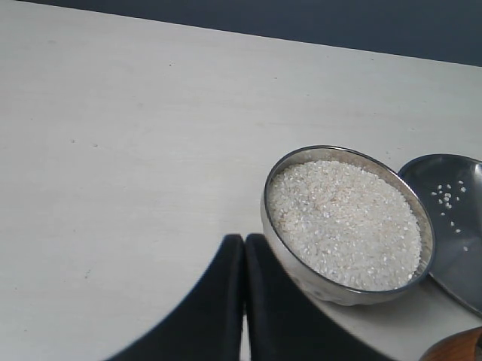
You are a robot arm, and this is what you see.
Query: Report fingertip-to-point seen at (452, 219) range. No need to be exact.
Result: 0.34 m
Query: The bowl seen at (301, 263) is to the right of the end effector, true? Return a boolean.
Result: true
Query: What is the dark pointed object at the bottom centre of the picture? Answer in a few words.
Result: A gripper finger
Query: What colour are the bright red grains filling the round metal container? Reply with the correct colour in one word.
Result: White
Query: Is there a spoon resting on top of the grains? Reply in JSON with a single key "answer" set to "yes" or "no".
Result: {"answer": "no"}
